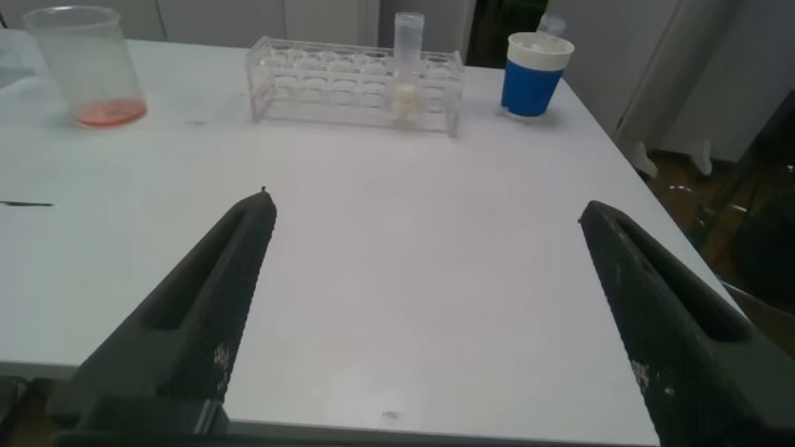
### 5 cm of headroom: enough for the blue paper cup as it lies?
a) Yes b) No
b

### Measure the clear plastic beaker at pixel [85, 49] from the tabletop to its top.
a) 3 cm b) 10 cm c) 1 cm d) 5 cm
b

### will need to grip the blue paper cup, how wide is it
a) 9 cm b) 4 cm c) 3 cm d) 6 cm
d

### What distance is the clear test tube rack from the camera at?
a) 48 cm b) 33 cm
a

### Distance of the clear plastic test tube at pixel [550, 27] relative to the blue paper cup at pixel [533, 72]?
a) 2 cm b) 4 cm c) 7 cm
c

